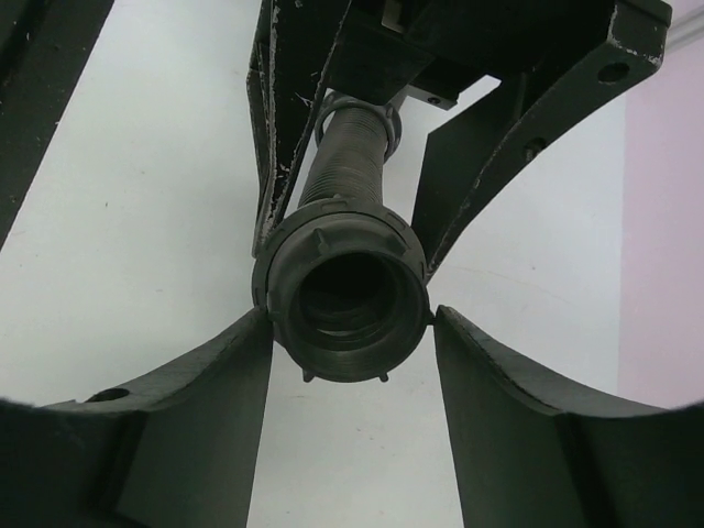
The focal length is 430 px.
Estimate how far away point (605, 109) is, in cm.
68.7
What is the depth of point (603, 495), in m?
0.05
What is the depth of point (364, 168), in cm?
22.0
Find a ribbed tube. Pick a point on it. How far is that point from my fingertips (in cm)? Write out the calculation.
Where the fingertips would meet: pixel (353, 315), depth ≈ 14.9 cm
Ribbed tube: pixel (348, 165), depth ≈ 21.7 cm
Ahead = object depth - fingertip depth = 21.7 - 14.9 = 6.8 cm
Right of the fingertips ≈ -0.3 cm
Down from the fingertips ≈ -6.8 cm
Total distance = √(ahead² + right² + down²) = √(6.8² + (-0.3)² + (-6.8)²) = 9.6 cm
